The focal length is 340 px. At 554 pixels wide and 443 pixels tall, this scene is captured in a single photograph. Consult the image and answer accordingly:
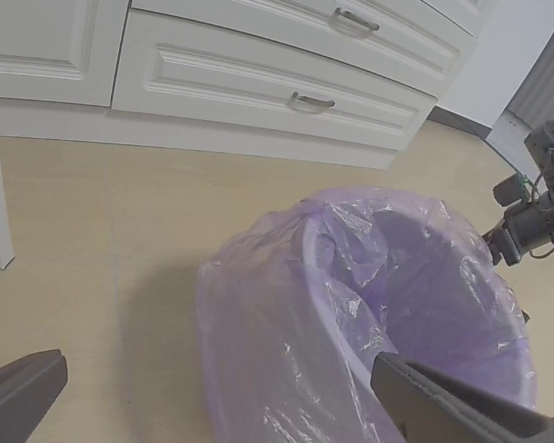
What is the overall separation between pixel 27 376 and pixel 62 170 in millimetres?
529

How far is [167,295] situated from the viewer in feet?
1.409

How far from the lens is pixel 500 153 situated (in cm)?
217.7

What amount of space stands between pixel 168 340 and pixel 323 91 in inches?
22.24

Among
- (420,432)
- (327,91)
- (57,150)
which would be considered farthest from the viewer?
(327,91)

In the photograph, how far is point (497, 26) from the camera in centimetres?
151.0

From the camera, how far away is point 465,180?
1355 millimetres

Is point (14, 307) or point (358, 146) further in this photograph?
point (358, 146)

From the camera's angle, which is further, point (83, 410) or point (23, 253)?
point (23, 253)

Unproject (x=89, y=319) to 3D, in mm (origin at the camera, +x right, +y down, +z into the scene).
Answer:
(-217, 121, 356)

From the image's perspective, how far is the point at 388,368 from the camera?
0.304 feet

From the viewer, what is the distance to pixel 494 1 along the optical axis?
67.5 centimetres

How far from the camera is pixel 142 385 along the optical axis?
33.6 centimetres

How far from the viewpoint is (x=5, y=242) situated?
12.52 inches

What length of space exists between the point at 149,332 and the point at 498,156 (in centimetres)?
244.1

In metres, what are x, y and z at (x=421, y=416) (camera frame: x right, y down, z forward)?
(0.037, 0.048, 0.076)

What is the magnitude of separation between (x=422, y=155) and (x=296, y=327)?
128.9 centimetres

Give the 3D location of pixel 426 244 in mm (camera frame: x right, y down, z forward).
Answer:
(140, 23, 312)

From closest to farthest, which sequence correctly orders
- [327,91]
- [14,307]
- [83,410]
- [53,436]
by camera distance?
[53,436] → [83,410] → [14,307] → [327,91]

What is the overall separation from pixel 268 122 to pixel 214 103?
0.134 meters

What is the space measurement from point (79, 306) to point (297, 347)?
302 millimetres

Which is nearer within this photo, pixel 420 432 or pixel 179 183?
pixel 420 432

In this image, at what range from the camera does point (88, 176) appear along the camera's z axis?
50.5 centimetres
